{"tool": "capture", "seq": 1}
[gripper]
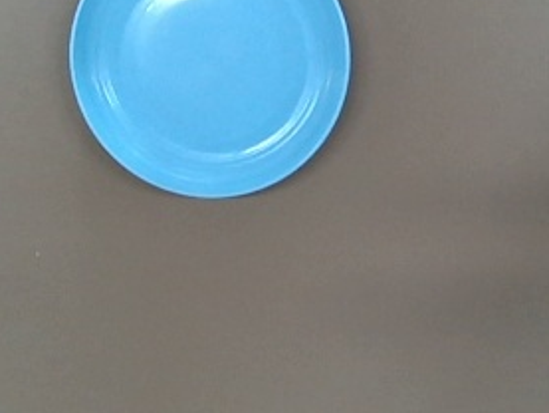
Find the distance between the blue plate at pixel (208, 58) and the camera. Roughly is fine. 56 cm.
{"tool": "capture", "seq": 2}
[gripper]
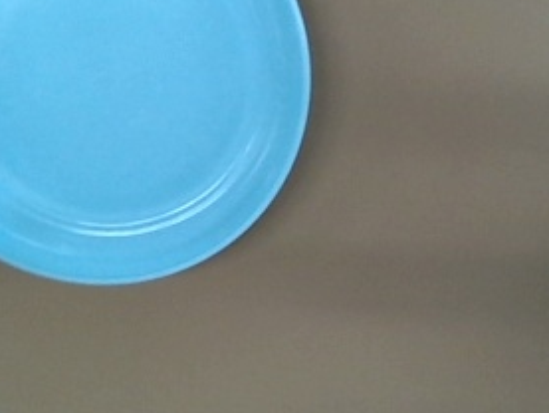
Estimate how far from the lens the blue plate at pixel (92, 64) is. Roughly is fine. 36 cm.
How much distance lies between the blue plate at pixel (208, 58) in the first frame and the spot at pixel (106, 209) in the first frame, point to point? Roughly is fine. 14 cm.
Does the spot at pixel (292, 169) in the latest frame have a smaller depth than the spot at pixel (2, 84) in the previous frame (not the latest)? Yes.
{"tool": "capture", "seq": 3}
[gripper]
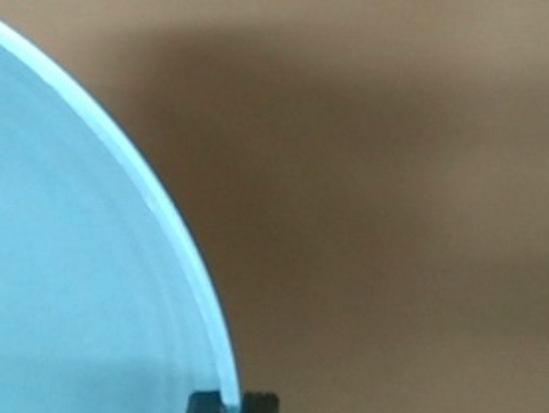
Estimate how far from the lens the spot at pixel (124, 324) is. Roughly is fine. 17 cm.
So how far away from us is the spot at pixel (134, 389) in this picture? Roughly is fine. 18 cm.
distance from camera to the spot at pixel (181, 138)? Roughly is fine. 33 cm.
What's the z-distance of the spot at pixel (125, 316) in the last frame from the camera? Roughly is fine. 17 cm.
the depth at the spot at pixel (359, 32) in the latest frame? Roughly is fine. 31 cm.
